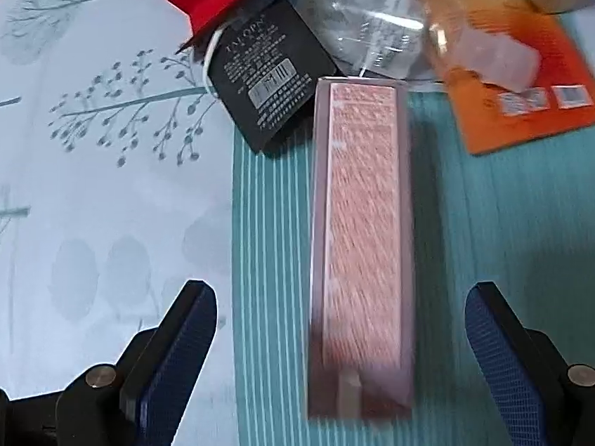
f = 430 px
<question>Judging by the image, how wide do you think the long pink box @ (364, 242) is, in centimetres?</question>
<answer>Roughly 3.8 cm</answer>
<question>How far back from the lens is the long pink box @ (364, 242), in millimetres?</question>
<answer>Roughly 156 mm</answer>
